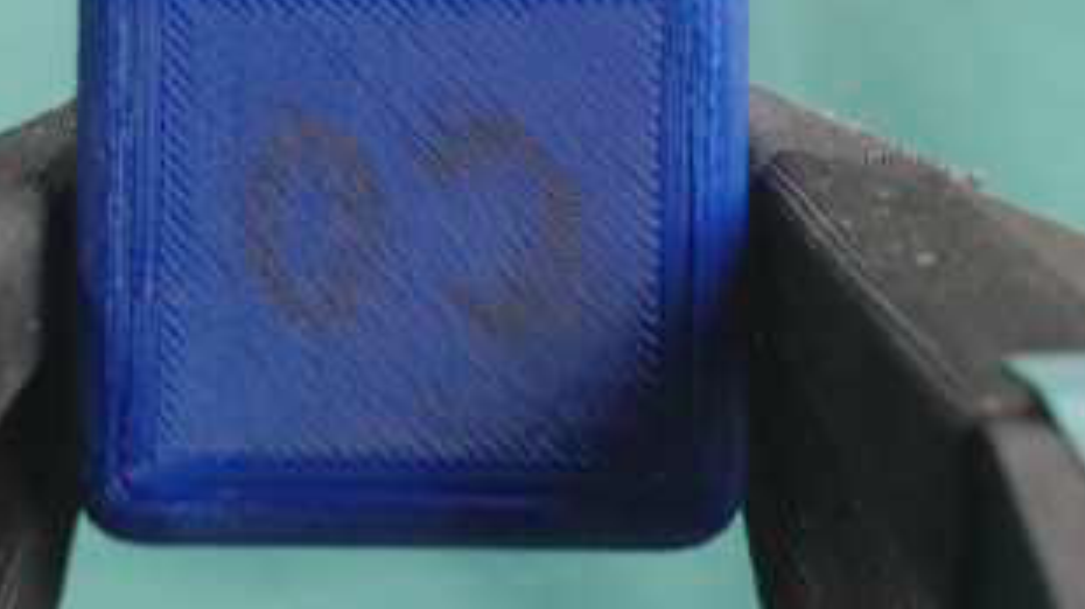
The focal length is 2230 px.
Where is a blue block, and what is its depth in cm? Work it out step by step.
Location: (418, 152)
Endpoints: (82, 225), (743, 225)
Span in the image = 743 - 82 = 661 px
Actual span ≈ 4.2 cm
Depth = focal length · actual span / span in the image = 2230 · 4.2 / 661 = 14.2 cm
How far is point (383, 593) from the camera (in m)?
0.42
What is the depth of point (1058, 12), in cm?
51.2
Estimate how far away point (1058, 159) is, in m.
0.49
